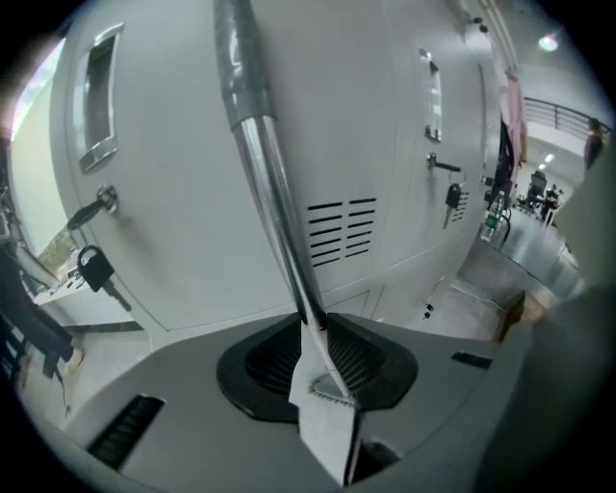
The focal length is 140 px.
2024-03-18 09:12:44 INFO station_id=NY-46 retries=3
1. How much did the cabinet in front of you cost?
I can't tell the cabinet's price from a photo.
2. What's the depth of the spot at pixel 258,221 in this frame in cm? A rough figure will do.
10 cm
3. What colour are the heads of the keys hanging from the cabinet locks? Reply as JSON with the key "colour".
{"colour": "black"}
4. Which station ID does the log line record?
NY-46
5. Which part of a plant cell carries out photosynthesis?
The chloroplast
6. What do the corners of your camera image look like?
Dark, with a rounded black border
